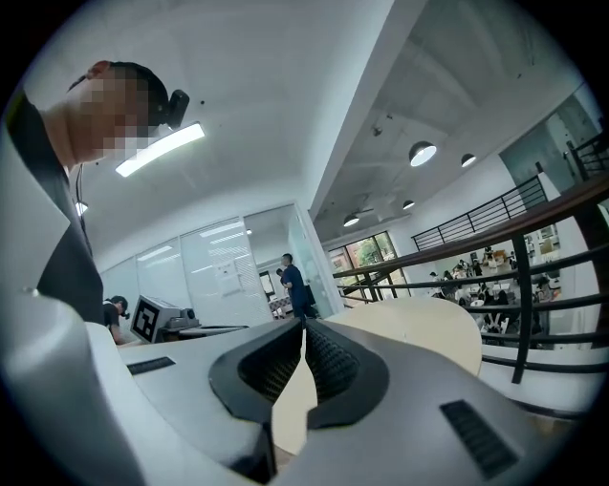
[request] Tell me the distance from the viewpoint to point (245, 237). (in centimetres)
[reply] ~206.1 cm
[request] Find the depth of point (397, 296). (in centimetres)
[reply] ~582.3 cm
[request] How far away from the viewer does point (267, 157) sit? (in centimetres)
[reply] ~245.3 cm
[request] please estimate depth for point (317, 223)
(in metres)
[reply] ~5.048 m
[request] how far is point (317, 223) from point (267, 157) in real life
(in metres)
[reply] ~3.002 m
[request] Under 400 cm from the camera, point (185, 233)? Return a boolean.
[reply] true
